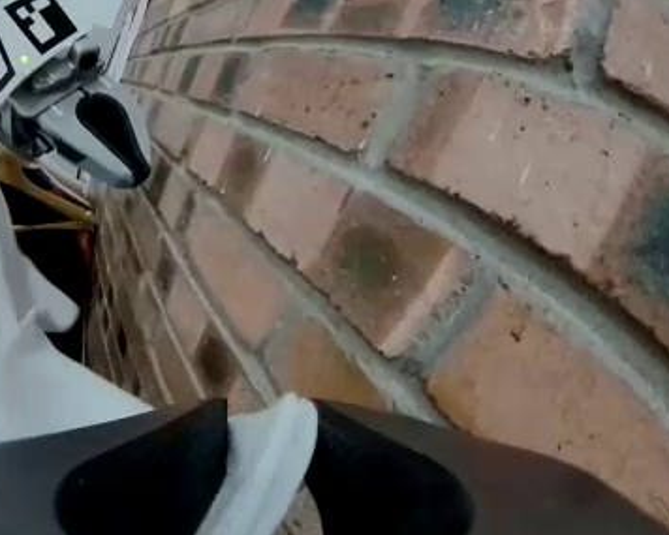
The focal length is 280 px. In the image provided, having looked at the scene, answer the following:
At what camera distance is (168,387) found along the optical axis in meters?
0.223

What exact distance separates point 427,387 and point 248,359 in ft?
0.332

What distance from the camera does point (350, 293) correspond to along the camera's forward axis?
12.0 cm

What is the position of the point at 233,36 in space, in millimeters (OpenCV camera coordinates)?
(-76, -198, 191)

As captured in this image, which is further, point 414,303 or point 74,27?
point 74,27

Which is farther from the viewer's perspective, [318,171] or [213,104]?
[213,104]

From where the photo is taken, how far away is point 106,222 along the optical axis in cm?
43.3

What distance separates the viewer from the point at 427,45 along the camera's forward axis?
102 millimetres

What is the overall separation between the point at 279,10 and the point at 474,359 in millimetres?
235

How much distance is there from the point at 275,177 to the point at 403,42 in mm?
92

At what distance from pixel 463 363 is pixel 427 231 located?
47 millimetres

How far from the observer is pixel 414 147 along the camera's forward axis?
10.6 cm

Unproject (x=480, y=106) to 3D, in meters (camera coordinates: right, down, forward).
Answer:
(0.054, -0.056, 0.092)

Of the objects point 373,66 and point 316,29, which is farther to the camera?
point 316,29

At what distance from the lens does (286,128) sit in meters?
0.147

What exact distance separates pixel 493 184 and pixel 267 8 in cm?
20.8

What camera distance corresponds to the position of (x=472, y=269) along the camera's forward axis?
0.094 meters

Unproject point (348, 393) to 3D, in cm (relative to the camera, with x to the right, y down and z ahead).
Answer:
(0.7, 5.3, 11.6)

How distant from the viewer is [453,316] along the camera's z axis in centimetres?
9.6

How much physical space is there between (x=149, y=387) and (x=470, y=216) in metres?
0.327

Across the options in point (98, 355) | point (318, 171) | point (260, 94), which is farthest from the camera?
point (98, 355)

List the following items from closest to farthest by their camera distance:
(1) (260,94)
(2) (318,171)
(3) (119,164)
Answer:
(2) (318,171), (1) (260,94), (3) (119,164)

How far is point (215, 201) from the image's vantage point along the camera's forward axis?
186mm
